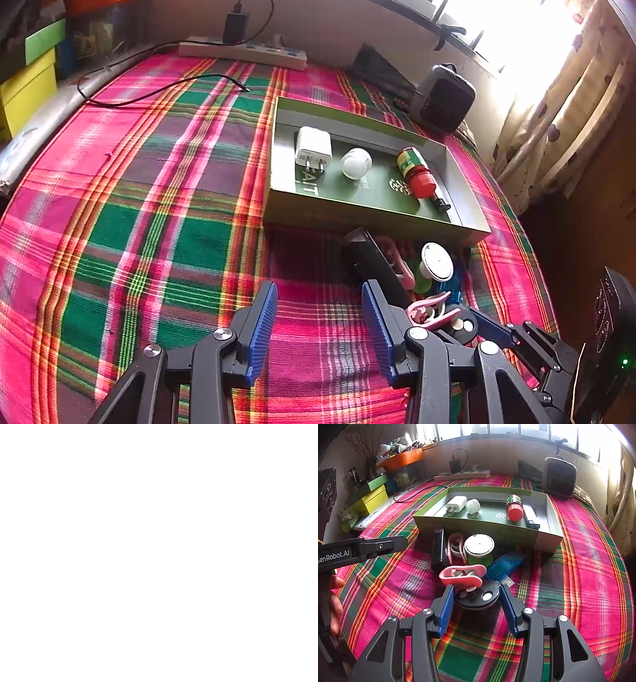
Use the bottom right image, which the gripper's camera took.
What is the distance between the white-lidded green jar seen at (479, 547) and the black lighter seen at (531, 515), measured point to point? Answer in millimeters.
133 mm
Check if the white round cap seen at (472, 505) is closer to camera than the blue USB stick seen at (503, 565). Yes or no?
No
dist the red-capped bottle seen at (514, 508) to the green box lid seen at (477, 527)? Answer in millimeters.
76 mm
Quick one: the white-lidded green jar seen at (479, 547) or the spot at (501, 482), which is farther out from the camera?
The spot at (501, 482)
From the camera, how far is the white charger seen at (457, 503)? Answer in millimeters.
228 mm
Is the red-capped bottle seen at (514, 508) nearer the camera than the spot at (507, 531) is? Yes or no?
No
